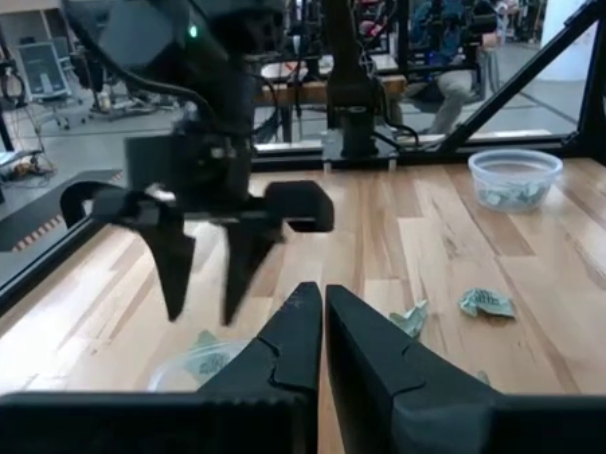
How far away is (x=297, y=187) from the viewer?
1.011ft

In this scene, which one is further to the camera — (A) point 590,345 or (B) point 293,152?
(B) point 293,152

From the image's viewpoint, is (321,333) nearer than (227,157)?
Yes

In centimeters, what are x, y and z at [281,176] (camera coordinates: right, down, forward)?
(-3.8, -8.6, 74.2)

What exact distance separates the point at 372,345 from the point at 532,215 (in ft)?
1.78

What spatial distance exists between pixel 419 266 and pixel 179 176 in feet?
0.92

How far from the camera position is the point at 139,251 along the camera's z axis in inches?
21.37

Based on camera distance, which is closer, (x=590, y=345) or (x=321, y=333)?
(x=321, y=333)

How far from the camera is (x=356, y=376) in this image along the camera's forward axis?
0.242 ft

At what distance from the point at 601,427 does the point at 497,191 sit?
572mm

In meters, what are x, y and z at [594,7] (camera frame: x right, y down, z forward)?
(0.408, -0.308, 0.623)

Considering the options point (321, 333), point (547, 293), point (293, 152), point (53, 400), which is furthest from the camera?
point (293, 152)

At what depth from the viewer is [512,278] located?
1.413 feet

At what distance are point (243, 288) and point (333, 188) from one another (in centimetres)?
37.5

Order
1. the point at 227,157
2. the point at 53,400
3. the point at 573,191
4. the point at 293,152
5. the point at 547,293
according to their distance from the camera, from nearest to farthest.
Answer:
the point at 53,400 → the point at 227,157 → the point at 547,293 → the point at 573,191 → the point at 293,152

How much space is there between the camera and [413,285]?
1.423ft

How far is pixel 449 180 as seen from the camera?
671 millimetres

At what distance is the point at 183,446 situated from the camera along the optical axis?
0.03 metres

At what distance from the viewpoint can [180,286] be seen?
0.34m

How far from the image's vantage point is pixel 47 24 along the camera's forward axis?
162.75 inches

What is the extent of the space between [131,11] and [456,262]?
1.232 ft

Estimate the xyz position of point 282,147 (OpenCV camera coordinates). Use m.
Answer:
(-0.039, -0.150, 0.822)

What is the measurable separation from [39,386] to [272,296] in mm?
216
